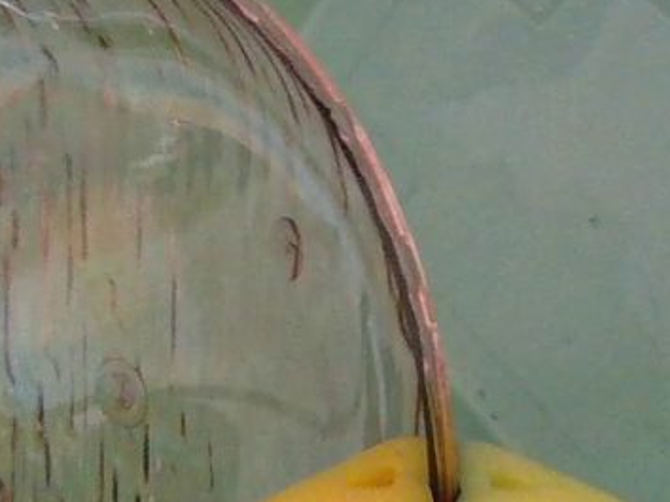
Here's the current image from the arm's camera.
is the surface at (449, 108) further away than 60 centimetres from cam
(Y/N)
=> N
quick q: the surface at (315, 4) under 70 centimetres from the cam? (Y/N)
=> Y
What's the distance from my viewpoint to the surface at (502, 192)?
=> about 28.9 centimetres
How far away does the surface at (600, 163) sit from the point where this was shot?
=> about 26.2 centimetres
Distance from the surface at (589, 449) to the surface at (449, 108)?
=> about 14.9 centimetres
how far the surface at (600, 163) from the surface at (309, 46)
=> about 14.3 centimetres
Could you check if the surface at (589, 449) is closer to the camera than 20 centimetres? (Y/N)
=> N
